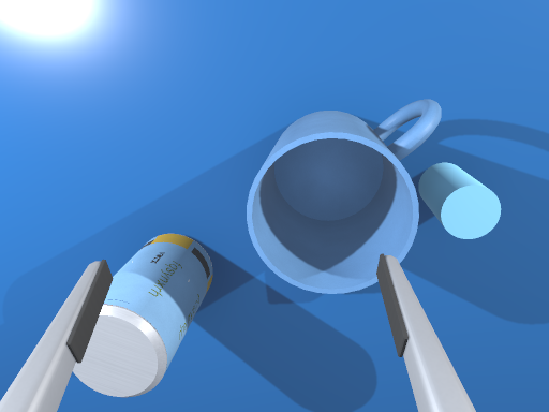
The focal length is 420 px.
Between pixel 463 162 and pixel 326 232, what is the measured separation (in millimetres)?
115

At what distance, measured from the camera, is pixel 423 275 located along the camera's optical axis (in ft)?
1.136

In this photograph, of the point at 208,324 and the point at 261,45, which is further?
the point at 208,324

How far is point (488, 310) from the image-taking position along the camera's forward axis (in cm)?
35.0

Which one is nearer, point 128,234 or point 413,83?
point 413,83

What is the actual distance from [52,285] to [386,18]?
0.360 meters

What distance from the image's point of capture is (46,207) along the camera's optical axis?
0.364 m

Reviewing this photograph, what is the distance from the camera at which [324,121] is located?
24.9 centimetres

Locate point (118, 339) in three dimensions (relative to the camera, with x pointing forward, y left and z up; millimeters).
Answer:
(248, 92, -78)

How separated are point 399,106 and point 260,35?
0.371 ft

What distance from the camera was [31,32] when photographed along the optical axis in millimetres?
320

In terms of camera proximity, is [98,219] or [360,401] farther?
[360,401]

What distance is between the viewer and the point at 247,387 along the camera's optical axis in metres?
0.400

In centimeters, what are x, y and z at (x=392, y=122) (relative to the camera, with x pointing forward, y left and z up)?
(28.1, -7.9, 5.5)

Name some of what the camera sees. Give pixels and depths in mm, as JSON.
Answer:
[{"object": "cylinder", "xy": [459, 201], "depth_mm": 259}, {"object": "mug", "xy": [338, 197], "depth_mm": 330}, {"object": "can", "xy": [146, 317], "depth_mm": 249}]

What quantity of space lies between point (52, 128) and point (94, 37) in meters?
0.082

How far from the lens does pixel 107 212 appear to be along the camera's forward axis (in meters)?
0.359

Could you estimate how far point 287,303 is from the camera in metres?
0.368
